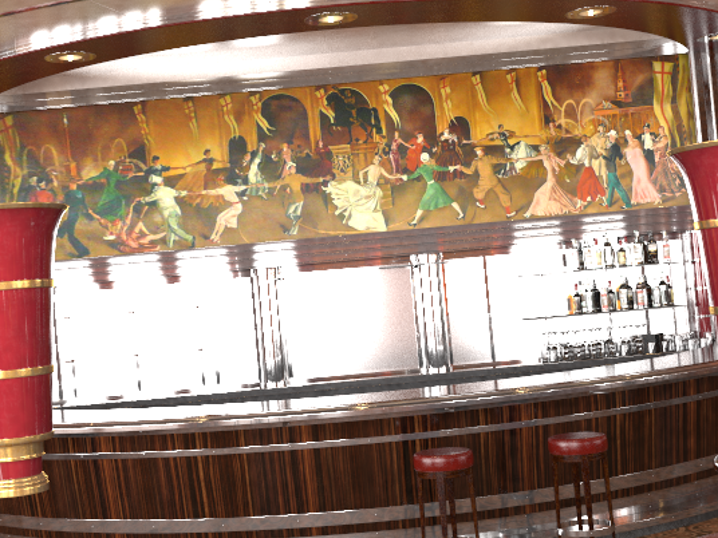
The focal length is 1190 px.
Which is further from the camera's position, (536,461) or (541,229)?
(541,229)

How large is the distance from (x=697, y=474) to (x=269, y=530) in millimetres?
2980

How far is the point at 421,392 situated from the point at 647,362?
1872 millimetres

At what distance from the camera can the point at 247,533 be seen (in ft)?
24.5

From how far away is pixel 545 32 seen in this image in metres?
10.3

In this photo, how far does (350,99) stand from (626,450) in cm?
411

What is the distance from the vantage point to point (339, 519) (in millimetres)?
7391

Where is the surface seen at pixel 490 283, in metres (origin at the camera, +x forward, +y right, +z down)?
(10.55, 1.17, 0.12)

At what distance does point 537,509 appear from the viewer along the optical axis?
7570mm

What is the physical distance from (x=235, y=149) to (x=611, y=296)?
352cm

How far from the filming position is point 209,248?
10.3m

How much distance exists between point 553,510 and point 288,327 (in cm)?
356

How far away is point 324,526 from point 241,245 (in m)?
3.47

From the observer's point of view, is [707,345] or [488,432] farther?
[707,345]

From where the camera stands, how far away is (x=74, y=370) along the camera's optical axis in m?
10.4

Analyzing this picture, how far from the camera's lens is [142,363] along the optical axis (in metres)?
10.5

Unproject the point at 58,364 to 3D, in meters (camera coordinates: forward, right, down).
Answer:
(10.44, -2.65, 0.84)

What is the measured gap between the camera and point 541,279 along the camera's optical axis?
10.6 meters

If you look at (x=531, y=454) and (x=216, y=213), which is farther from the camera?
(x=216, y=213)

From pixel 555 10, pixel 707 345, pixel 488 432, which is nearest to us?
pixel 488 432

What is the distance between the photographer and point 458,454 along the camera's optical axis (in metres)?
6.79

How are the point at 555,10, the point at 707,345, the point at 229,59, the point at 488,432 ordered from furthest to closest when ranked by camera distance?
the point at 229,59 > the point at 707,345 > the point at 555,10 > the point at 488,432

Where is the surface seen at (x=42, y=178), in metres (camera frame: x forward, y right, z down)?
(10.28, -2.76, -0.79)
